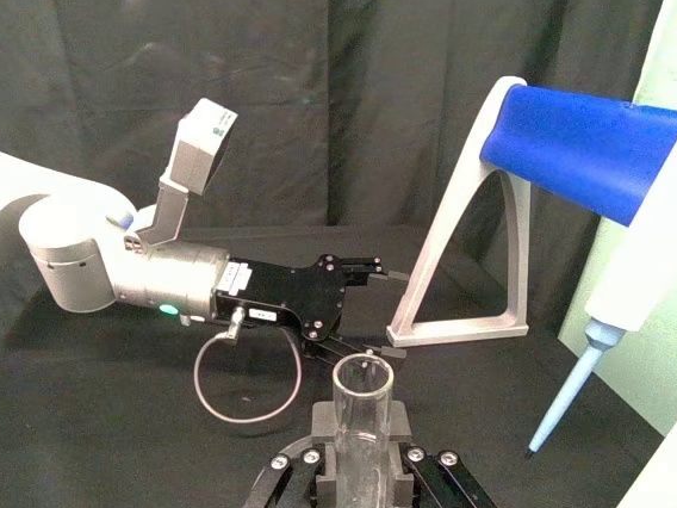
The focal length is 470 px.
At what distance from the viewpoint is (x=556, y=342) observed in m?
0.543

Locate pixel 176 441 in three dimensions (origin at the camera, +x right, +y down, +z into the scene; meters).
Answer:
(-0.130, 0.151, 0.368)

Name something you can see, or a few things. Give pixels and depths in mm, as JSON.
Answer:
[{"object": "test tube", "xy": [362, 412], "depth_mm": 126}]

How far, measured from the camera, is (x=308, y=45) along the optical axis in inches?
27.30

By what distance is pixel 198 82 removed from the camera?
697 mm

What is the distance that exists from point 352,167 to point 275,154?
0.130 meters

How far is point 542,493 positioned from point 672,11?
2.391 ft

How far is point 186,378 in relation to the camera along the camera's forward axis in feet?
1.432

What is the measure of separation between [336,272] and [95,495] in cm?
23.9

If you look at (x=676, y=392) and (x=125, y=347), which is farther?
(x=676, y=392)

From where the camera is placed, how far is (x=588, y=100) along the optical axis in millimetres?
337

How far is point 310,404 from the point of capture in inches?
16.40

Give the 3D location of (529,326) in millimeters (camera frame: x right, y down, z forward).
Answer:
(231, 87, 572)

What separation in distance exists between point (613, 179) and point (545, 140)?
7.8cm

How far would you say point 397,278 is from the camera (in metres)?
0.403

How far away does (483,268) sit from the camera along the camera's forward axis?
0.707 metres

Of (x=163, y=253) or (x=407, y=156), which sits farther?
(x=407, y=156)

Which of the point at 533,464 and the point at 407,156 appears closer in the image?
the point at 533,464
